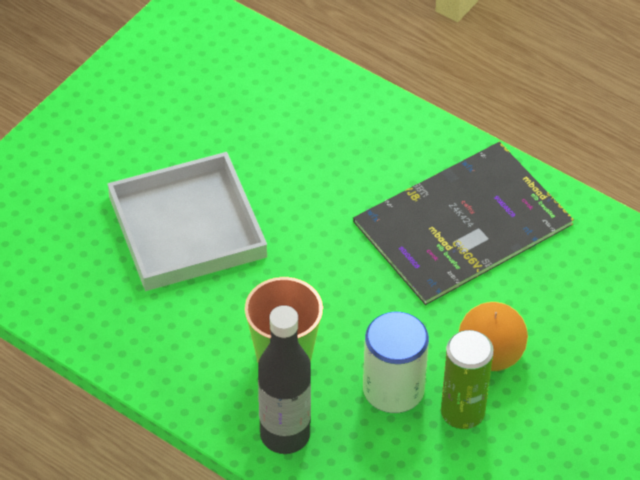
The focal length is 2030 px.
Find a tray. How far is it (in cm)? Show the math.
Location: (187, 221)
Opposite edges: (125, 237), (248, 203)
Apparent size = sqrt((248 - 125)^2 + (237 - 203)^2) = 128 px
Actual size ≈ 16.2 cm
Depth = focal length * actual size / apparent size = 2030 * 16.2 / 128 = 256.9 cm
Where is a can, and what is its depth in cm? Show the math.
Location: (466, 379)
Opposite edges: (444, 377), (488, 382)
Apparent size = sqrt((488 - 444)^2 + (382 - 377)^2) = 44 px
Actual size ≈ 5.0 cm
Depth = focal length * actual size / apparent size = 2030 * 5.0 / 44 = 230.7 cm
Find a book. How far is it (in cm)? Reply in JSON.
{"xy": [462, 222], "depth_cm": 256.6}
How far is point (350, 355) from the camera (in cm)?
245.1
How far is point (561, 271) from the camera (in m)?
2.532
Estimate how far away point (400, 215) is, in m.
2.573
